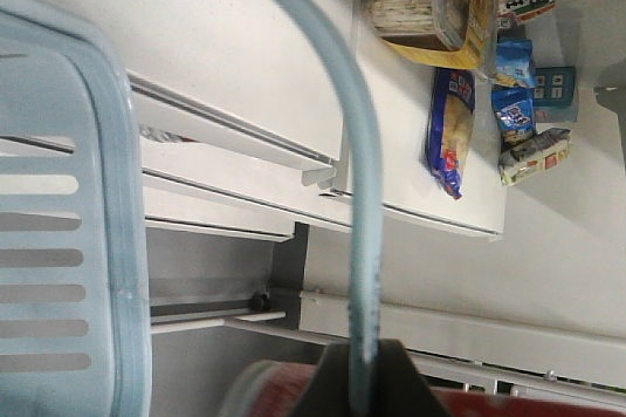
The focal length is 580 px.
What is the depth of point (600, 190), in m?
1.411
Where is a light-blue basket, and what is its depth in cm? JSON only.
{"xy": [74, 279], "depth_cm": 26.8}
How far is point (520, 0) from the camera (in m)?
0.748
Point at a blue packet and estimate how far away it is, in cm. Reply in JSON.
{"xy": [513, 103], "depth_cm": 110.9}
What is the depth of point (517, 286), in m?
1.485
